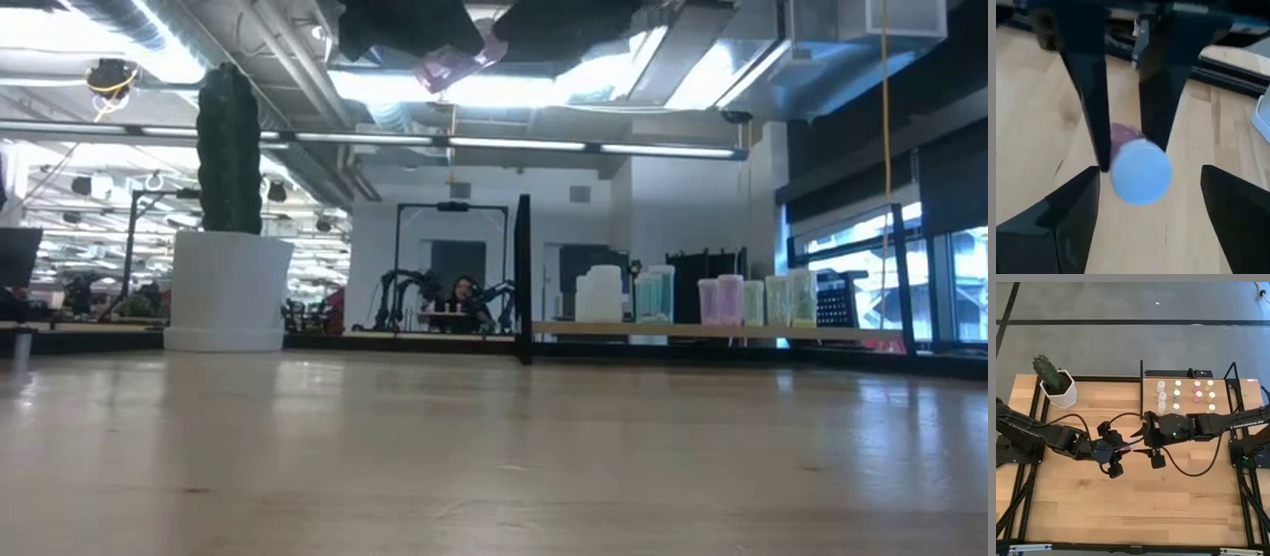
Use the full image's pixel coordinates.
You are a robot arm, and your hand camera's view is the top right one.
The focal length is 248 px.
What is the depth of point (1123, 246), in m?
0.307
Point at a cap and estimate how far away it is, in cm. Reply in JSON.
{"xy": [1139, 173], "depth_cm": 10.2}
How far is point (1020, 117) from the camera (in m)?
0.389
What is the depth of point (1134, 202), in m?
0.104
